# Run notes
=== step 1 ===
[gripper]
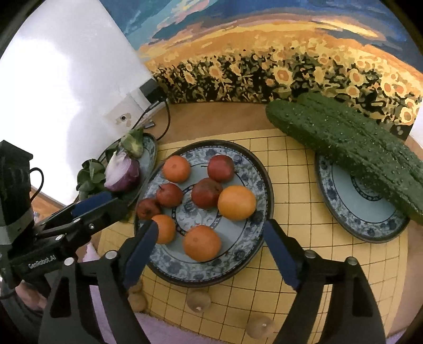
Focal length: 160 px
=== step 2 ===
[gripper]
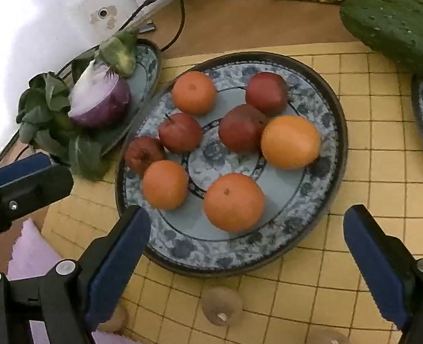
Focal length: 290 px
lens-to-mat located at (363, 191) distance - 15.6 cm
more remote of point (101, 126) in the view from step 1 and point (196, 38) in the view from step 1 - Point (101, 126) in the view from step 1
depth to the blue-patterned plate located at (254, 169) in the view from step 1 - 17.0 cm
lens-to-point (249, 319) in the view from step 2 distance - 15.6 cm
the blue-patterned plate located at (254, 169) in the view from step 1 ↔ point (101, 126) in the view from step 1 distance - 37.6 cm
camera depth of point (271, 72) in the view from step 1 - 18.0 cm
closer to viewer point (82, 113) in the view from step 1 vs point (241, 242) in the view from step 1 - Point (241, 242) in the view from step 1
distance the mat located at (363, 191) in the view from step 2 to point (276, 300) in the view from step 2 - 8.5 cm
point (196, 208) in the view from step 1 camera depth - 18.7 cm
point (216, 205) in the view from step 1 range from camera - 16.3 cm
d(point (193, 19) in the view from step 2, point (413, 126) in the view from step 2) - 29.0 cm
